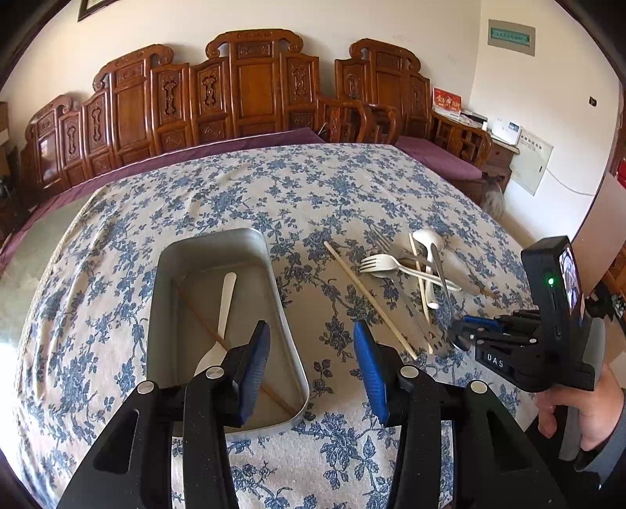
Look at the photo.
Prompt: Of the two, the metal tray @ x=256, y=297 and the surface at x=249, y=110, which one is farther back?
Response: My answer is the surface at x=249, y=110.

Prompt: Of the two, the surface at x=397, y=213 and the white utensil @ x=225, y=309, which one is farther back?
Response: My answer is the surface at x=397, y=213.

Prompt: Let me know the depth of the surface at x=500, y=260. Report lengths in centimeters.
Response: It's about 33.7cm away.

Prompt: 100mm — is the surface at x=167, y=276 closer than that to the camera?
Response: no

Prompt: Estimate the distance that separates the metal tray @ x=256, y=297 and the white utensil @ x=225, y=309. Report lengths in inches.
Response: approx 1.5in

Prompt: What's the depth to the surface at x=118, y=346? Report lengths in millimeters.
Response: The depth is 197mm.

